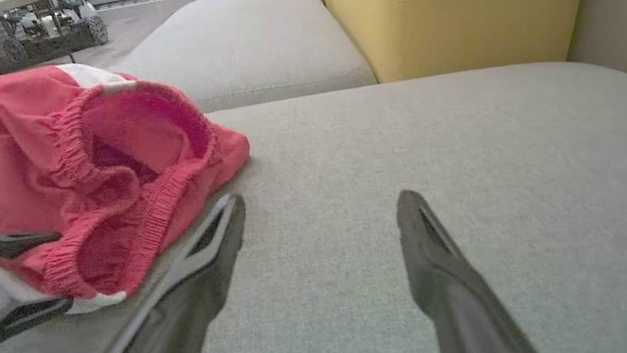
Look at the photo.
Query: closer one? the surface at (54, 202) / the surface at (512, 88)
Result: surface at (54, 202)
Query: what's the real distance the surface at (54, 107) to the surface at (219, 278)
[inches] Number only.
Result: 7.8
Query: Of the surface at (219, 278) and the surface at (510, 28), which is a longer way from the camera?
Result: surface at (510, 28)
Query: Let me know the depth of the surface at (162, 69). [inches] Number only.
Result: 27.1
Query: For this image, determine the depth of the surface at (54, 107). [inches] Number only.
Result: 8.7
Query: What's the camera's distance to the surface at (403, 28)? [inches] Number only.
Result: 22.5
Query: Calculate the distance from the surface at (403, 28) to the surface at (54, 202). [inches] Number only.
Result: 20.2
